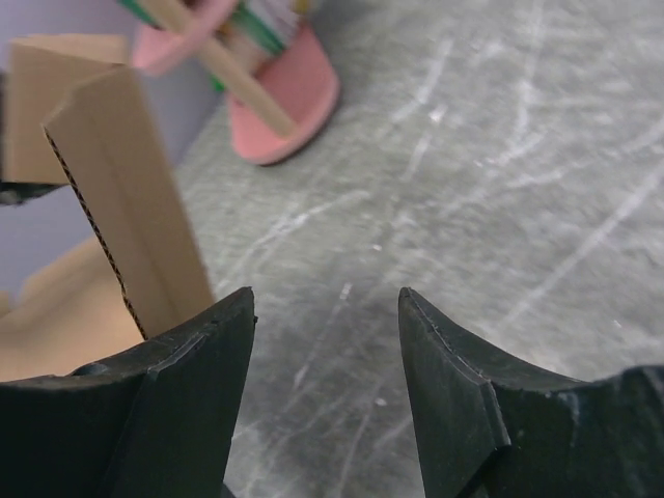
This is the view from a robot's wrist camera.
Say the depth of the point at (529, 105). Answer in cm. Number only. 37.4
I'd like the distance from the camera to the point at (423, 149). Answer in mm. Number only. 422
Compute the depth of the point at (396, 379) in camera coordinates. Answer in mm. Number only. 321
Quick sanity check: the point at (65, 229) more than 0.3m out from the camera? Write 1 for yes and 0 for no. 1
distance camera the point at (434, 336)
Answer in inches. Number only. 3.8
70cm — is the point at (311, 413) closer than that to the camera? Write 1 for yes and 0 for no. 1
